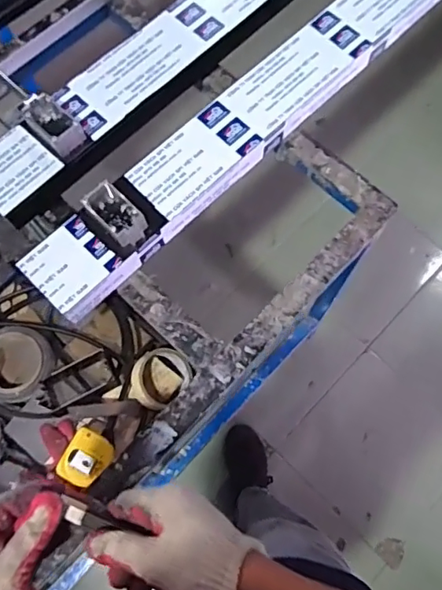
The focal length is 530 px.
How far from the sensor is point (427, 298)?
5.196 ft

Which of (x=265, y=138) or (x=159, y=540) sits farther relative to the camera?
(x=265, y=138)

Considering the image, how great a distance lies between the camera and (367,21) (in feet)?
2.692

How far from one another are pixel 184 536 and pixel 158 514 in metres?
0.032

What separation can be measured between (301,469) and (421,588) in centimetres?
43.1

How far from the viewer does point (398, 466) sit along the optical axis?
1.453 m

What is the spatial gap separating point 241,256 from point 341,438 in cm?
60.9

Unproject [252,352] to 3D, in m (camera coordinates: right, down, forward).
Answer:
(0.043, 0.077, 0.719)

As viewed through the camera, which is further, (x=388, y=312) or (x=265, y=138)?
(x=388, y=312)

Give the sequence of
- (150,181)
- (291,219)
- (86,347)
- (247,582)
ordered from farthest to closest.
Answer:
(291,219) > (86,347) > (150,181) > (247,582)

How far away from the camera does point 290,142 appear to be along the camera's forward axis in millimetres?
820

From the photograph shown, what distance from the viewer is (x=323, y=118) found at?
1.804 metres

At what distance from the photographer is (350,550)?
4.505 feet

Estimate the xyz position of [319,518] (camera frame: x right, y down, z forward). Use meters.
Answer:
(0.265, 0.596, 1.403)

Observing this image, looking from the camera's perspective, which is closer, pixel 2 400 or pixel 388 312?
pixel 2 400

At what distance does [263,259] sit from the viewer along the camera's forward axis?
1.621 meters

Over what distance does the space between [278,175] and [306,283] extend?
90.7 cm

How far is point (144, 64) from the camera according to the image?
805 mm

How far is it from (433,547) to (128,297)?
1167 millimetres

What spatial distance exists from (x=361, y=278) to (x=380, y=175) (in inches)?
17.74

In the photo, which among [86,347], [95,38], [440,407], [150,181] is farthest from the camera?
[440,407]

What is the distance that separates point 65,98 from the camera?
0.786 metres

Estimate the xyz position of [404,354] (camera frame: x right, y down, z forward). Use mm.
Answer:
(542, 175, 1528)
